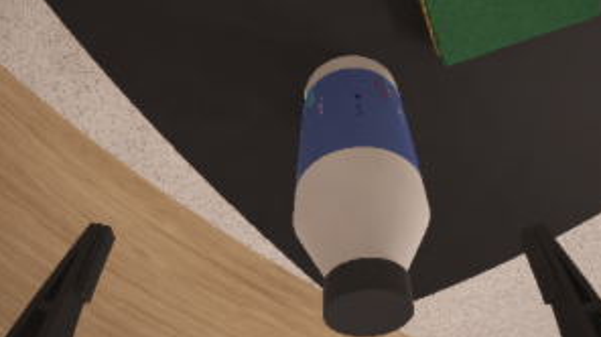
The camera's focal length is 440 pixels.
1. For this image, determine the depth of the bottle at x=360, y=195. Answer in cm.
15.3 centimeters
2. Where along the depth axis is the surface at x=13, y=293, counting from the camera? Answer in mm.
1853 millimeters
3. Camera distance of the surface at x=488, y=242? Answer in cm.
32.5 centimeters
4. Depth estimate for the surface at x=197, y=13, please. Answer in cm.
22.3 centimeters
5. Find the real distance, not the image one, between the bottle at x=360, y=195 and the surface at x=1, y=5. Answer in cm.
24.6 centimeters
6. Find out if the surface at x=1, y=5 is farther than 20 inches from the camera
no
